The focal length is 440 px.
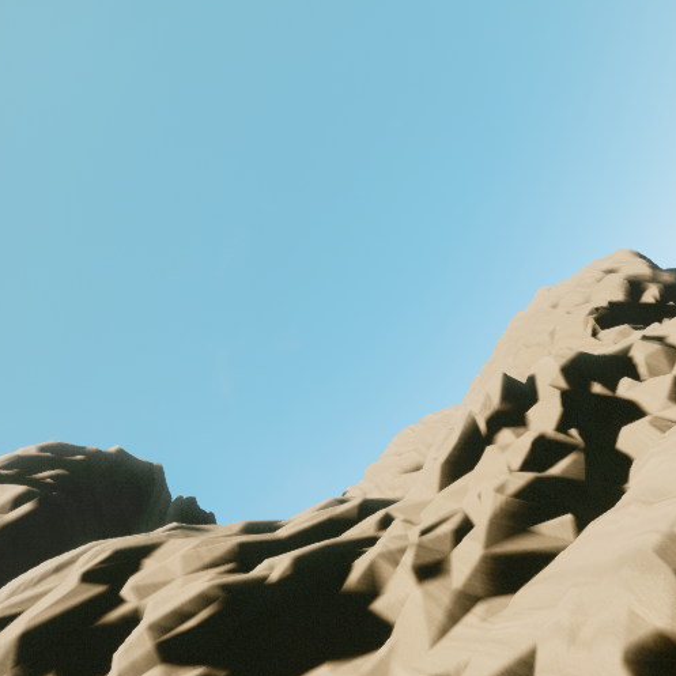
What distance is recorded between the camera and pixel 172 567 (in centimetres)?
1167

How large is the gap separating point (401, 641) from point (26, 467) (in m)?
42.7

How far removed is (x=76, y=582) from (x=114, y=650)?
255 cm

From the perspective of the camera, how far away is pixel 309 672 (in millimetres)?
8315

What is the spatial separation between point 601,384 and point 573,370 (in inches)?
35.5

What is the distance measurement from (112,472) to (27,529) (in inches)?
520

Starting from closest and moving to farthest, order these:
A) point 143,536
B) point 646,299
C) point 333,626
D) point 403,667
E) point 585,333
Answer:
point 403,667 < point 333,626 < point 143,536 < point 585,333 < point 646,299

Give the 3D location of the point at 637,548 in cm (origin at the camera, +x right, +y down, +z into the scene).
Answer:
(444, 313, 593)

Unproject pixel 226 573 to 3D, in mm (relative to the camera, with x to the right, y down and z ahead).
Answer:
(-2764, 6024, 11106)

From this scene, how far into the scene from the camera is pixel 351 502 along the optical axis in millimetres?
14232

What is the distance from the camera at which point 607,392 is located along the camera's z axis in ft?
40.9

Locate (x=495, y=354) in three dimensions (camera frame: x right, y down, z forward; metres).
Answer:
(9.50, 1.06, 25.09)

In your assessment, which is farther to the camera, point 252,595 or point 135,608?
point 135,608

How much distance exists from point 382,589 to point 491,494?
335 cm

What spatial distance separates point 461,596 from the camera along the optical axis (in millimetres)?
8642

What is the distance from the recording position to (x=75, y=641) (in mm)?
10635

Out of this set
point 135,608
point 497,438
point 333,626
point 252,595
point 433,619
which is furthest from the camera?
point 497,438

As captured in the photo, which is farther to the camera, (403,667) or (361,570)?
(361,570)

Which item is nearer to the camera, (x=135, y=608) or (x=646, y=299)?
(x=135, y=608)

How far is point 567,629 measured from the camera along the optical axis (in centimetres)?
624

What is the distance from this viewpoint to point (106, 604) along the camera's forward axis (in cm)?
1156

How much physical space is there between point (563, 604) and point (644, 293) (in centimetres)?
1831

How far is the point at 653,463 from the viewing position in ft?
29.9
